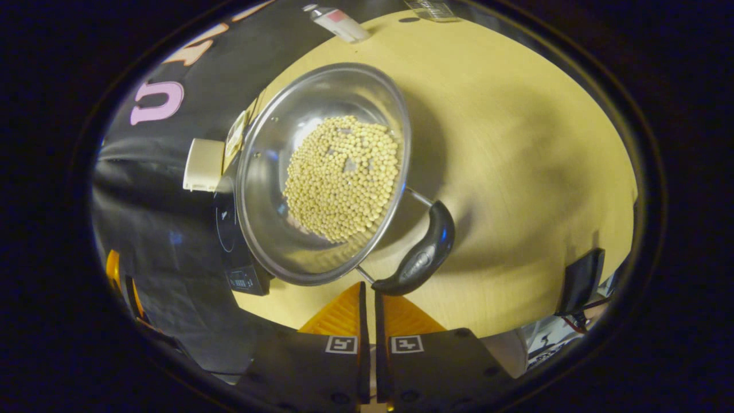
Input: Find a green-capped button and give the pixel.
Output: I don't see a green-capped button.
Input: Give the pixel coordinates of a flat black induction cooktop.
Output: 226,229
